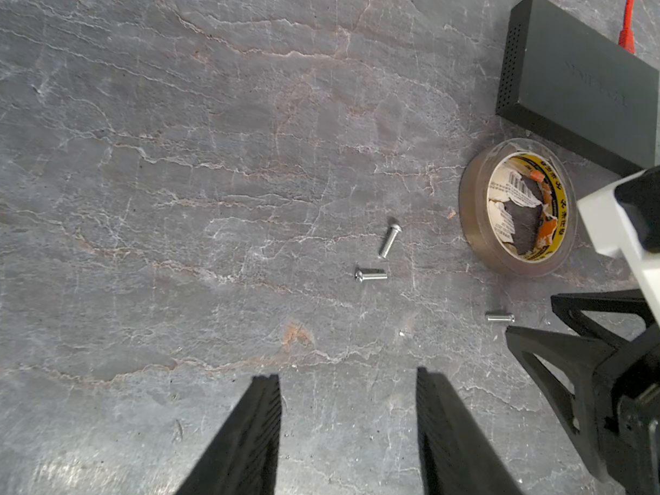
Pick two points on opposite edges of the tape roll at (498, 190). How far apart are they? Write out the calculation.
Physical size ≈ 9.7 cm
Edges: (513, 139), (522, 275)
Size in pixels = sqrt((522 - 513)^2 + (275 - 139)^2) = 136 px
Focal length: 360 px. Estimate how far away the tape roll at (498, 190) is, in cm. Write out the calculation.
Depth = focal length * physical size / size in pixels = 360 * 9.7 / 136 = 25.7 cm
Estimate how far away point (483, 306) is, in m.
0.273
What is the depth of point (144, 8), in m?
0.222
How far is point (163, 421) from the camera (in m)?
0.195
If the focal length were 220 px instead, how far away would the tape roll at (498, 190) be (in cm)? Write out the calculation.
Depth = focal length * physical size / size in pixels = 220 * 9.7 / 136 = 15.7 cm
